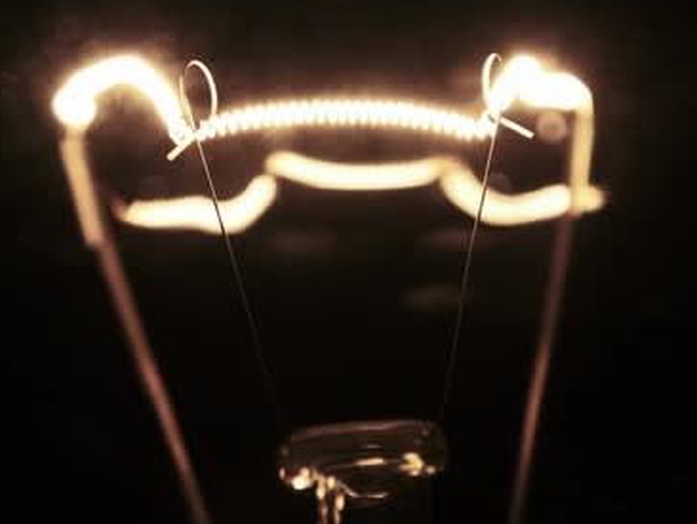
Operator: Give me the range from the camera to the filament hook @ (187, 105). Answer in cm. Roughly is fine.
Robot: 5
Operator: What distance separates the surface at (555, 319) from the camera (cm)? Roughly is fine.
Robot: 5
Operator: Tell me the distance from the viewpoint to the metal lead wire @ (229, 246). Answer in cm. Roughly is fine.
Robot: 5
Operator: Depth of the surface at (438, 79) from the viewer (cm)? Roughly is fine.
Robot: 5
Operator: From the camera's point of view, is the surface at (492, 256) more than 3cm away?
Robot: Yes.
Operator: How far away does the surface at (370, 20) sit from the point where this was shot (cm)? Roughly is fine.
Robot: 5
